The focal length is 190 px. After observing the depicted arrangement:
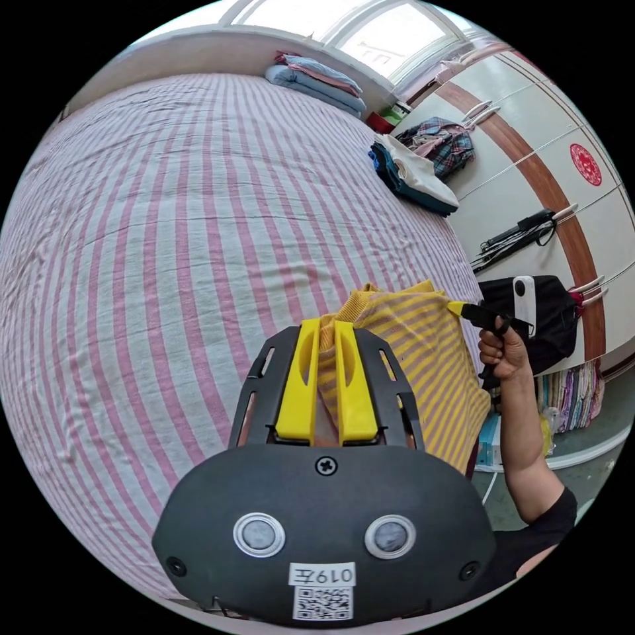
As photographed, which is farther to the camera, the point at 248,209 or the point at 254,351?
the point at 248,209

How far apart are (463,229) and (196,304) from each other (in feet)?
5.820

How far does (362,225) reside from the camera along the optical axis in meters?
0.345

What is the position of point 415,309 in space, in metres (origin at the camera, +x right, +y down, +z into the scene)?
(0.151, -0.016, 0.271)

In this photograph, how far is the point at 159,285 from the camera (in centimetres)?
15.0

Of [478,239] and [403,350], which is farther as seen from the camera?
[478,239]

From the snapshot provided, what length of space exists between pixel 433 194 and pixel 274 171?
0.586 meters

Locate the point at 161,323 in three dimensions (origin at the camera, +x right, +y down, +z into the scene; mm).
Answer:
(-158, 4, 144)

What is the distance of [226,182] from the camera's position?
0.220 metres

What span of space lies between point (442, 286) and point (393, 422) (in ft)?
1.666

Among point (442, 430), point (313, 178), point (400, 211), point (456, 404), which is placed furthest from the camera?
point (400, 211)

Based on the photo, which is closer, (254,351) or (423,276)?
(254,351)

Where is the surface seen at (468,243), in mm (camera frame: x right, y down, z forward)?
(1205, -619, 1142)

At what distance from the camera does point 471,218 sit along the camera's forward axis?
1.047 meters

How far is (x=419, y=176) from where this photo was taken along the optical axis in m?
0.508

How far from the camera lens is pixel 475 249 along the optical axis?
1.104m

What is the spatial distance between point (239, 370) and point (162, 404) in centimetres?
8.7

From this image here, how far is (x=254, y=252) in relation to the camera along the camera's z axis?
215mm

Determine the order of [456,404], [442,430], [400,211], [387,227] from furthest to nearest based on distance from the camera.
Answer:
[400,211] > [387,227] > [456,404] > [442,430]

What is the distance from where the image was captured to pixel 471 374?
0.316 m

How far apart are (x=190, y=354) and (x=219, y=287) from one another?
0.076 m

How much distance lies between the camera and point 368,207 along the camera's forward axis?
15.05 inches

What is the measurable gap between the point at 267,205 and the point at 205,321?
0.197 m
